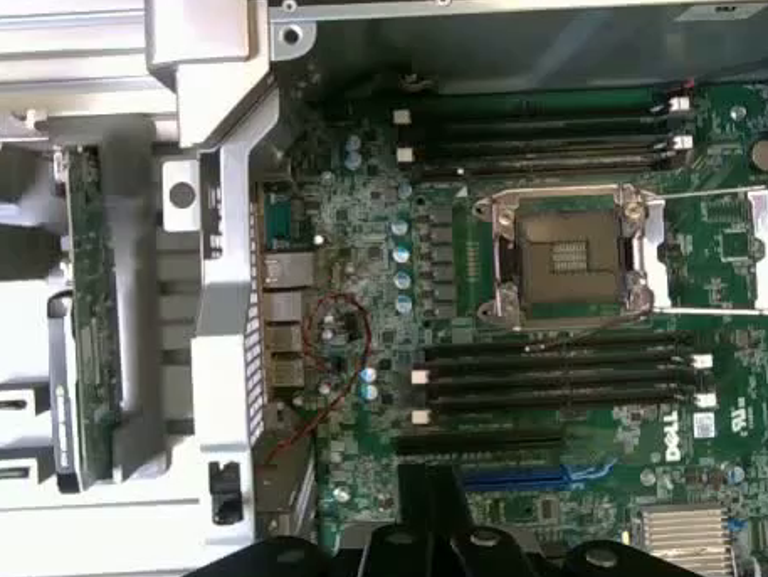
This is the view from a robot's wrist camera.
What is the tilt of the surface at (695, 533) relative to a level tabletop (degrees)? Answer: 6
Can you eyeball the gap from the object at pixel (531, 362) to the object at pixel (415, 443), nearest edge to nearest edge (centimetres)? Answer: 2.9
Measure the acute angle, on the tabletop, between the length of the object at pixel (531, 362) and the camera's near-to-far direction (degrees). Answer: 83
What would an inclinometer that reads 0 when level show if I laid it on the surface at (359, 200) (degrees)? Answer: 1
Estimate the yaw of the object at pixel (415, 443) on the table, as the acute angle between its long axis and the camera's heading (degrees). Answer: 84
